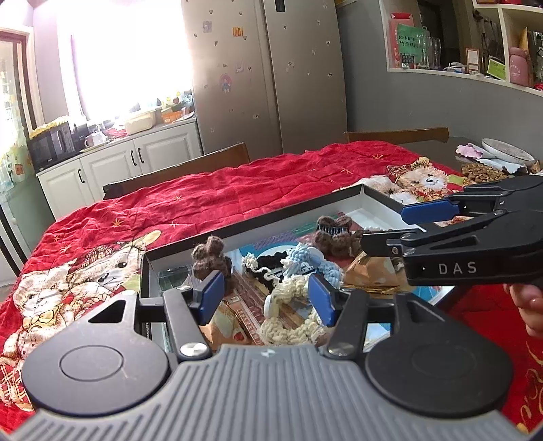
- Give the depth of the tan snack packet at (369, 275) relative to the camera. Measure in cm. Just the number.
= 21
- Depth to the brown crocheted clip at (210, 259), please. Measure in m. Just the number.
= 0.23
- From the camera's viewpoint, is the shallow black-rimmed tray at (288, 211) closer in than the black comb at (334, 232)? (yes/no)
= no
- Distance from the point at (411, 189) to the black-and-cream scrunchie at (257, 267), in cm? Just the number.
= 33
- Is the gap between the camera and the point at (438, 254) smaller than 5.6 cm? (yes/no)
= no
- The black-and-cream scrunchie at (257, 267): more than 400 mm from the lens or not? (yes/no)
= no
